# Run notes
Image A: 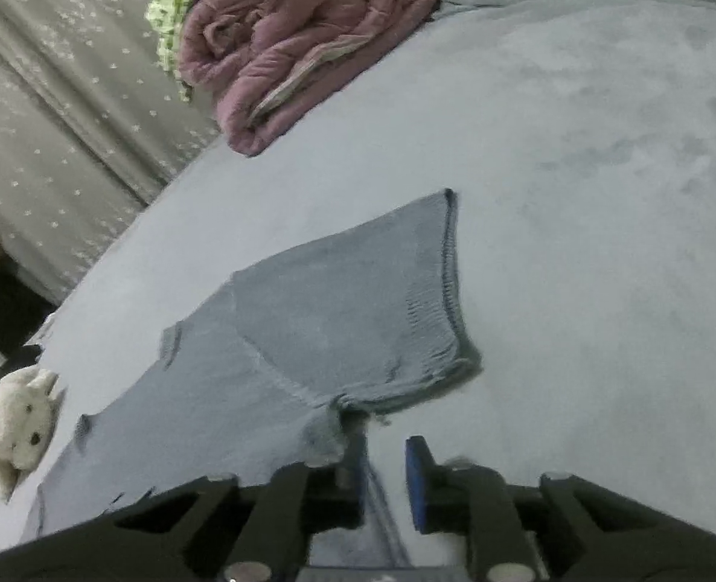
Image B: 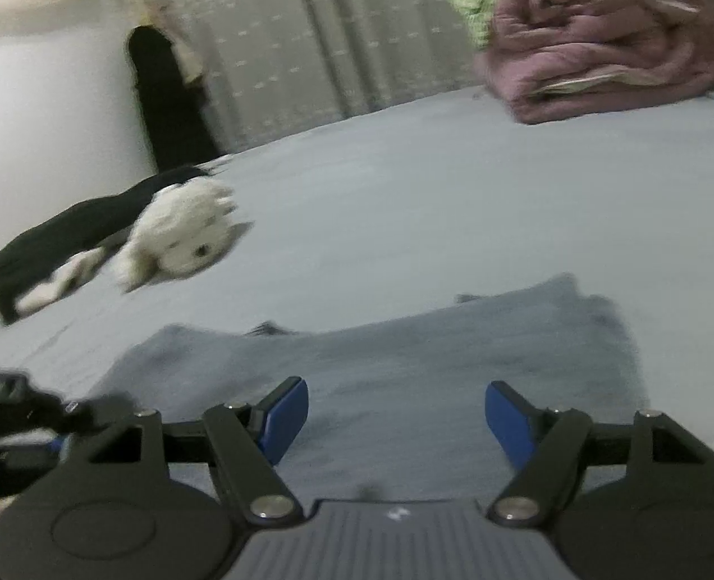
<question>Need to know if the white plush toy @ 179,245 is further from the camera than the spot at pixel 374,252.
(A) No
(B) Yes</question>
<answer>B</answer>
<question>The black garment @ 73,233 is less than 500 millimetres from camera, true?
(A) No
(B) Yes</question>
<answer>A</answer>
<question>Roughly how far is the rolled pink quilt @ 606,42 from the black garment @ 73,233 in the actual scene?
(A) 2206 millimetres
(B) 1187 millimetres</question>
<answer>B</answer>
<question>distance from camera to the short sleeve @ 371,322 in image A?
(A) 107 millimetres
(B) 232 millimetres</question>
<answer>B</answer>
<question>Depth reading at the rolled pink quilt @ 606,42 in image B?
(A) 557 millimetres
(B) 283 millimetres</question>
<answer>A</answer>
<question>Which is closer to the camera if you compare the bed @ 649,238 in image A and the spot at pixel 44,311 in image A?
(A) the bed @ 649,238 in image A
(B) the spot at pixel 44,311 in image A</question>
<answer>A</answer>
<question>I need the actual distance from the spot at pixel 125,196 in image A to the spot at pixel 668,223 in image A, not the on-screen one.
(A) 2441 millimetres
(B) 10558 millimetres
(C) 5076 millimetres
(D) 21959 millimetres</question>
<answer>A</answer>
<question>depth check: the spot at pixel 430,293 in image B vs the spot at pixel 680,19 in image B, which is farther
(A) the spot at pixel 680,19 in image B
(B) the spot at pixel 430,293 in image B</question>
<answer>A</answer>
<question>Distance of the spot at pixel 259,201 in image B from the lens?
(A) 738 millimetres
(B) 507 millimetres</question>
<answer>A</answer>
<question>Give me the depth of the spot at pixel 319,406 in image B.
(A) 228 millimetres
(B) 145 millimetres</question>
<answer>A</answer>
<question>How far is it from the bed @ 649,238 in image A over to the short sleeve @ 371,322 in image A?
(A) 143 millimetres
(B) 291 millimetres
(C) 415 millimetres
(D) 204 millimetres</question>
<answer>A</answer>
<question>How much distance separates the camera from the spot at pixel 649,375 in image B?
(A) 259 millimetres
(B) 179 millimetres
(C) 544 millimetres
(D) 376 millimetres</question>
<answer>B</answer>
